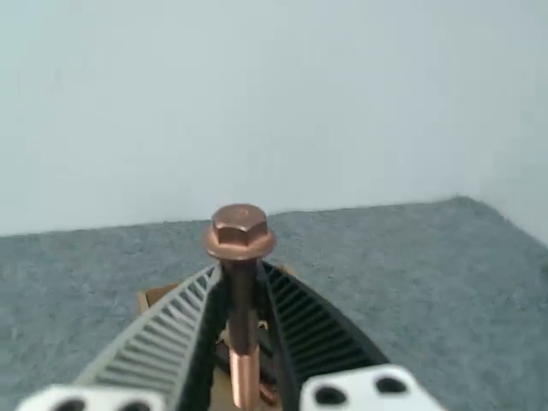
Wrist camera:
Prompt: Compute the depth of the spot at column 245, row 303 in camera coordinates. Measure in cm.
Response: 12.7 centimeters

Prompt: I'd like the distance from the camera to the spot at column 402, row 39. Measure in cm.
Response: 50.3 centimeters

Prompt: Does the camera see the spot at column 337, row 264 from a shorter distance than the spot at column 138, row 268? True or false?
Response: false

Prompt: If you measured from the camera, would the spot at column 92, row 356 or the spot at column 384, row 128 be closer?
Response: the spot at column 92, row 356

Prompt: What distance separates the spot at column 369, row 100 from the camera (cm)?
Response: 53.8 centimeters

